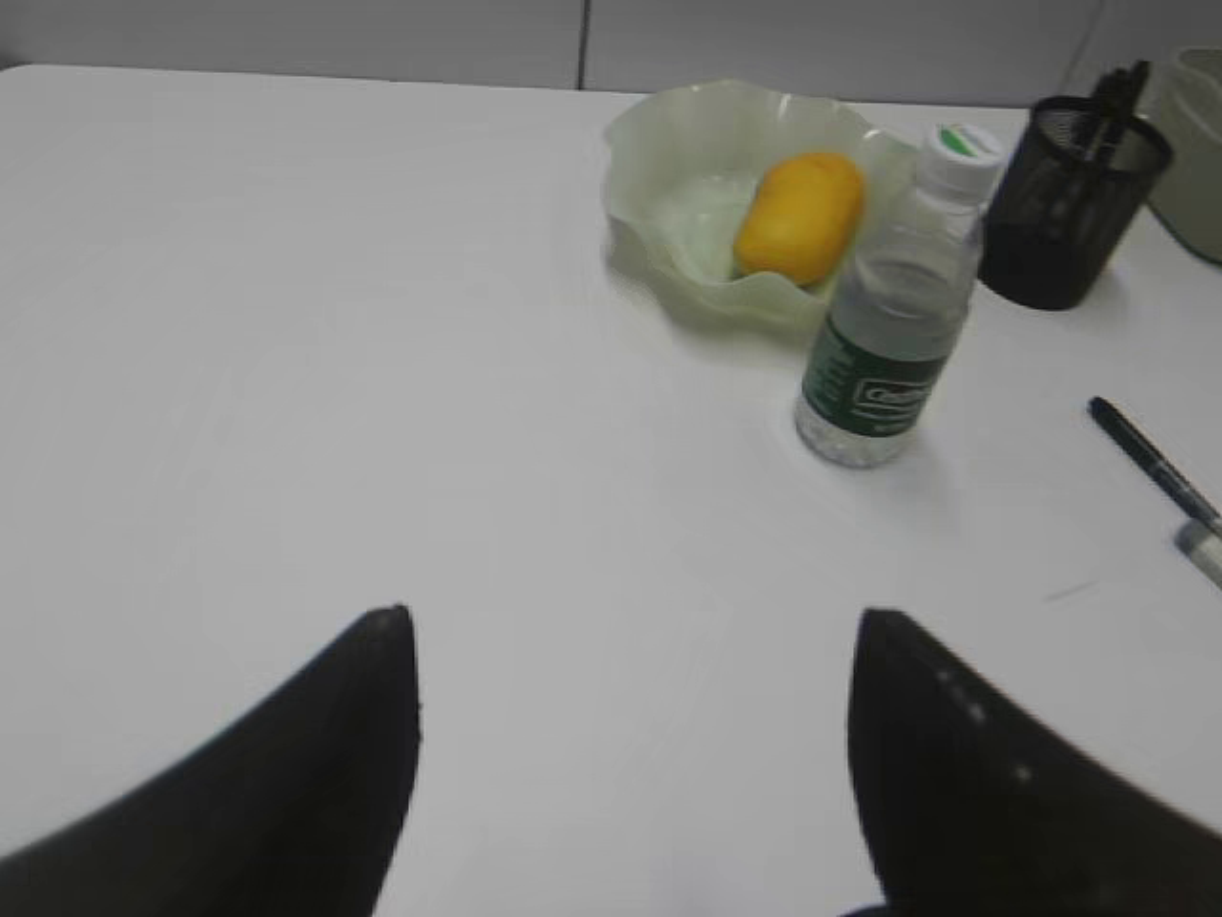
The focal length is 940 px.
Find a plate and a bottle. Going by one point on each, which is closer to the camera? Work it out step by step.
Plate: pixel (671, 182), depth ≈ 61.1 cm
Bottle: pixel (892, 316), depth ≈ 41.1 cm
Depths: 41.1 < 61.1
Answer: bottle
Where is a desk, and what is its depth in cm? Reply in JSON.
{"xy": [380, 383], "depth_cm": 47.8}
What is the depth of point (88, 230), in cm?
52.9
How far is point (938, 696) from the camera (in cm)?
9.3
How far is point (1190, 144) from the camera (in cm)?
63.7
